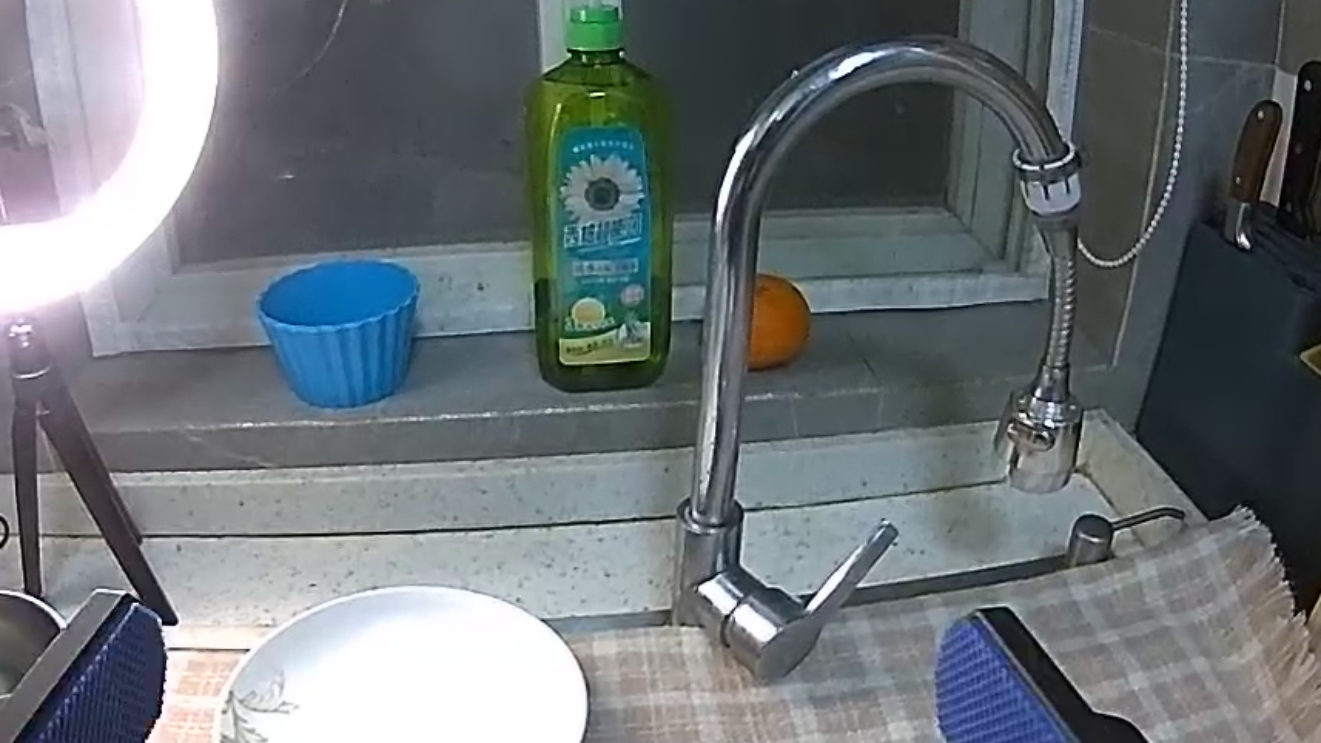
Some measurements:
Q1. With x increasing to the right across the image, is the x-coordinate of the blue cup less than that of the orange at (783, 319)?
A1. yes

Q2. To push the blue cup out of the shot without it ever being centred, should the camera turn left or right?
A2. right

